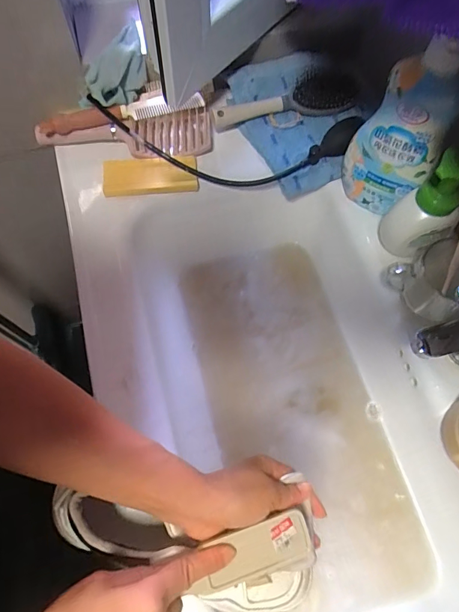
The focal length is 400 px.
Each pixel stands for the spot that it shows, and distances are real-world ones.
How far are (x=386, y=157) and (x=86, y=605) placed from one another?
0.523 metres

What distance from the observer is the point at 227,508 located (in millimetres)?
315

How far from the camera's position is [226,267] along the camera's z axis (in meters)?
0.661

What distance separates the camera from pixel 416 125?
440mm

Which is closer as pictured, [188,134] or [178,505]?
[178,505]

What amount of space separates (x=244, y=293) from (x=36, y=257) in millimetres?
757

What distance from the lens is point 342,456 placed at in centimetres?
54.7

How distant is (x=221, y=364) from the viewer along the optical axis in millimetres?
591

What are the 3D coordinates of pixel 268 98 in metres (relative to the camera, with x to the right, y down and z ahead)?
(0.061, -0.325, 0.634)

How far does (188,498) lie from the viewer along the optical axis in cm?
30.8

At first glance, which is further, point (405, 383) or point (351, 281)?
point (351, 281)

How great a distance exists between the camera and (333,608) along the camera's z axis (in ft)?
1.590

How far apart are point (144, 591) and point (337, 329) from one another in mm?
426

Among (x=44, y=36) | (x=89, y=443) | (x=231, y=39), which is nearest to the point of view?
(x=89, y=443)

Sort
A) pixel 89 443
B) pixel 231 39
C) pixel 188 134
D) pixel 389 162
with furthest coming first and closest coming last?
pixel 188 134, pixel 231 39, pixel 389 162, pixel 89 443

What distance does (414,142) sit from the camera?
0.456m

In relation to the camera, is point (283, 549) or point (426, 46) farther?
point (426, 46)

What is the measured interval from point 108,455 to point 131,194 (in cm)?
42.7

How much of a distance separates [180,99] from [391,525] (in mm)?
643

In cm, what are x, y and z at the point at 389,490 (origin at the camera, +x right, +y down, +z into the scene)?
(20.9, 24.1, 52.8)

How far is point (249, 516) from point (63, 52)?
3.059 feet

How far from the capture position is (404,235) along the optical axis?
1.634 feet

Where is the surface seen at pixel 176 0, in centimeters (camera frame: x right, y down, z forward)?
(-6.5, -37.2, 49.2)
